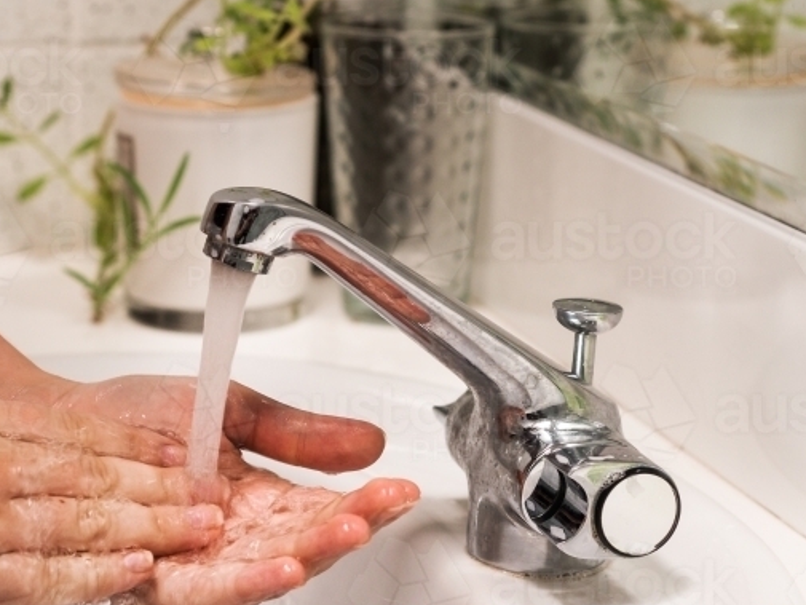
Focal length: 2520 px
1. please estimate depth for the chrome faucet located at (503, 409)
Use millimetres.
roughly 751 mm
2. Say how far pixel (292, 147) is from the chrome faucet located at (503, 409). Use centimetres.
roughly 28.2 cm
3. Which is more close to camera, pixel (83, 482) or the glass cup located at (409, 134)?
pixel (83, 482)
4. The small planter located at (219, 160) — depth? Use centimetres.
roughly 98.6 cm
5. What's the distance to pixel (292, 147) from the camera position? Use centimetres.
roughly 100.8 cm
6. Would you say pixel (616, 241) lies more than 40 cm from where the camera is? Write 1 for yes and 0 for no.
1
